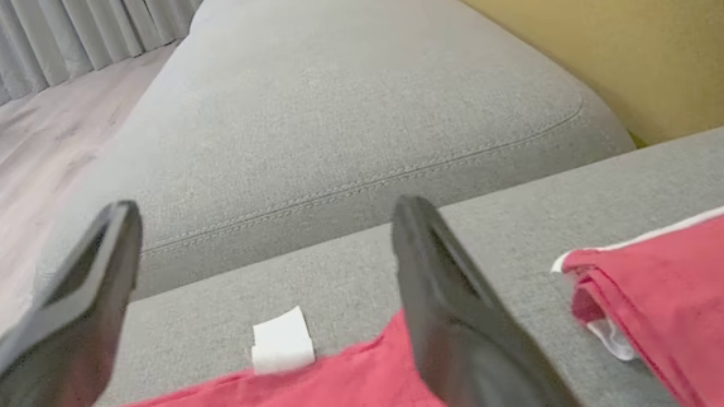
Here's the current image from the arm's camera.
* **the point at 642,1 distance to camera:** 53.6 cm
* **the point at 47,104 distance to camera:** 298.8 cm
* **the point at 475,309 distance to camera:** 8.5 cm
